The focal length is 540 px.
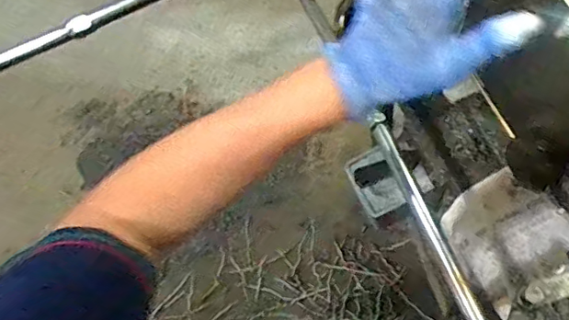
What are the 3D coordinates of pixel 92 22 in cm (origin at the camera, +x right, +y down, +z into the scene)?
(-18.2, -13.2, 55.4)

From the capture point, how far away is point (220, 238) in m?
1.409

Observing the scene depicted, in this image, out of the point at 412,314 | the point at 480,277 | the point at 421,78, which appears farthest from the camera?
the point at 412,314

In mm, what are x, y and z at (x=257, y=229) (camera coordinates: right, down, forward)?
(-64, 179, 1413)

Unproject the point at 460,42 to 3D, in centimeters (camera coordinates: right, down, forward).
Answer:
(11.0, -7.3, 32.8)

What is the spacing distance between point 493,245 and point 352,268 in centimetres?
73.8

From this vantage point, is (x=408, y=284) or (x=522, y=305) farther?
(x=408, y=284)

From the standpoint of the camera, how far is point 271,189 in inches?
56.60

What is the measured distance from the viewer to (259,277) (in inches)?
53.93

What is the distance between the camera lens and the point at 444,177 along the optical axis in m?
0.675

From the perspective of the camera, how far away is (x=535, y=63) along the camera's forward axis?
564 mm

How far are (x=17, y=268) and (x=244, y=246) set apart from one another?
42.46 inches

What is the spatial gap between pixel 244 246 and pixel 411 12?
3.710 feet

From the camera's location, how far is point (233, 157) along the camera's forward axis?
0.397 m

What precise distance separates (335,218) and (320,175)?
12.4 cm

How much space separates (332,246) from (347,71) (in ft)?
3.407

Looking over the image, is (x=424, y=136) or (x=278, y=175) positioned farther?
(x=278, y=175)

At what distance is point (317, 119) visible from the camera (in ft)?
1.229

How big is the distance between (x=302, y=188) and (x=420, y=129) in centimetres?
74.4

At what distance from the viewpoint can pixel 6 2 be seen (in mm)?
555

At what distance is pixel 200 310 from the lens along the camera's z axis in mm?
1344

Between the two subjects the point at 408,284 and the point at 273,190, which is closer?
the point at 408,284

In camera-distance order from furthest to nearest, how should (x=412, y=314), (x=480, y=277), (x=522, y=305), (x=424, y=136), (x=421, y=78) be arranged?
1. (x=412, y=314)
2. (x=424, y=136)
3. (x=480, y=277)
4. (x=522, y=305)
5. (x=421, y=78)
